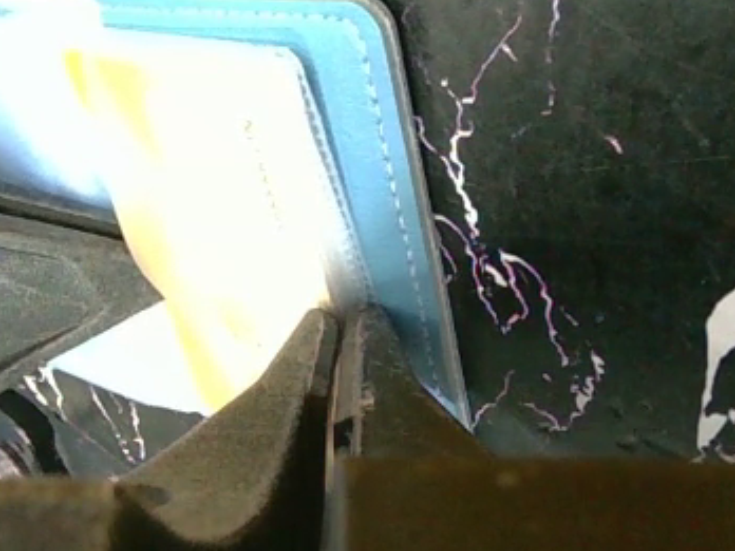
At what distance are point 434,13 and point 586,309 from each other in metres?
0.044

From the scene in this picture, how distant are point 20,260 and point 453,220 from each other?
0.090 meters

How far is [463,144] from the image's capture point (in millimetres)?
121

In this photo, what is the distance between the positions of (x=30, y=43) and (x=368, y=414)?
4.45 inches

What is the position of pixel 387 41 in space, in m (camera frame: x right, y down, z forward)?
(0.003, -0.030, 0.116)

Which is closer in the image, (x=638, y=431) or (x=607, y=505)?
(x=607, y=505)

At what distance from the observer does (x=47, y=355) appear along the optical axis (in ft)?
0.602

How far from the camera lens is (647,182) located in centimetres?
10.5

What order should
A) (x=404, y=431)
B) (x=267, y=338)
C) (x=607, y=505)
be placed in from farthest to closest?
(x=267, y=338), (x=404, y=431), (x=607, y=505)

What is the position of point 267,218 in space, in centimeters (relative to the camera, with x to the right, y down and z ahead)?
(-1.6, -0.9, 14.6)

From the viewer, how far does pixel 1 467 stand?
37.5cm

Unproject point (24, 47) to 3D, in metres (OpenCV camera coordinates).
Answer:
(-0.065, -0.043, 0.171)

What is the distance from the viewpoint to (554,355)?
131 mm

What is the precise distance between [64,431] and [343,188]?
22.2 centimetres

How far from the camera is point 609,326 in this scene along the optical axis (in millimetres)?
121

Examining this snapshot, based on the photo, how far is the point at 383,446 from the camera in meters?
0.087

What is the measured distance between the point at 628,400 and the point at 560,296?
1.7cm

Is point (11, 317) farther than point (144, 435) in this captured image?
No

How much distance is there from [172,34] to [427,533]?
0.122m

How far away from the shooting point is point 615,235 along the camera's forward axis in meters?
0.112

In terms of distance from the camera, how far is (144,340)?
0.209 metres

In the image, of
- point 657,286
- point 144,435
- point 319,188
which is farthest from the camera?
point 144,435

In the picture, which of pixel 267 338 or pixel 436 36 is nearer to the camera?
pixel 436 36
